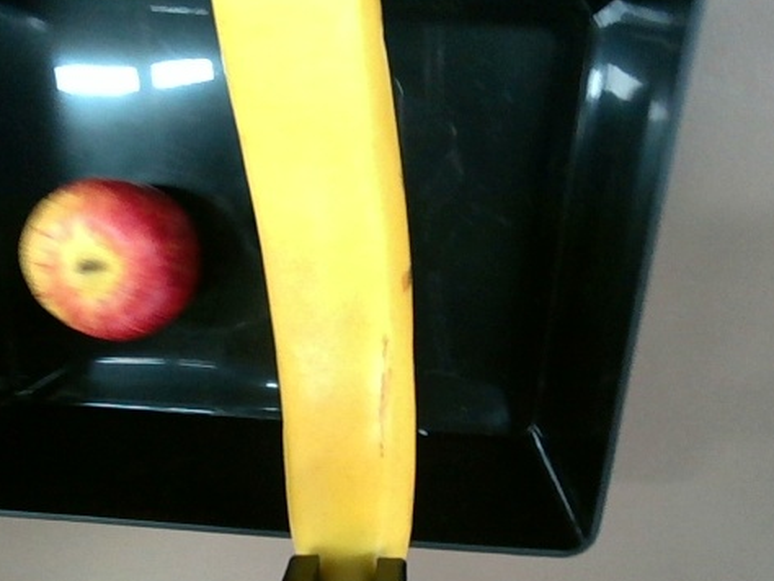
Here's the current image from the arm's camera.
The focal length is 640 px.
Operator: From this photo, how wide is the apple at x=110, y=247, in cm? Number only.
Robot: 7.5
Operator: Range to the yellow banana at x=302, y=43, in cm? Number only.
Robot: 11.8
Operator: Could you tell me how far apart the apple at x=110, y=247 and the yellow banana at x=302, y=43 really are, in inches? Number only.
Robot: 7.1
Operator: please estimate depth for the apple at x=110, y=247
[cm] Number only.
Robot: 26.8
